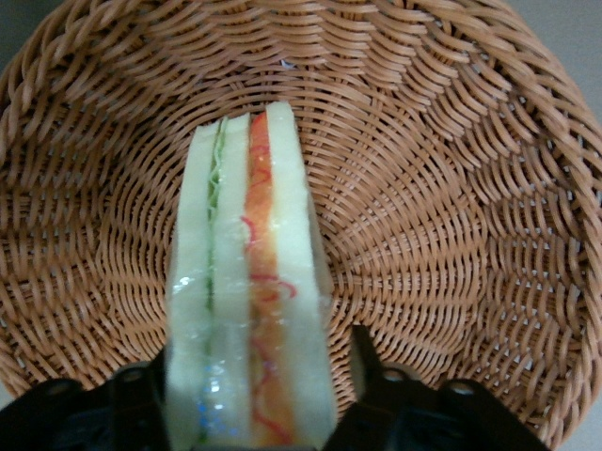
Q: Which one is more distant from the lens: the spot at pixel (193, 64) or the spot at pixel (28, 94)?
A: the spot at pixel (193, 64)
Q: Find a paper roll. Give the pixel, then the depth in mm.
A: I can't see the paper roll here.
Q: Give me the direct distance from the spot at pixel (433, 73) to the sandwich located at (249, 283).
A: 114 mm
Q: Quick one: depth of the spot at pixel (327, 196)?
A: 186 mm
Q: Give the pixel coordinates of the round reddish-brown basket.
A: (442, 216)
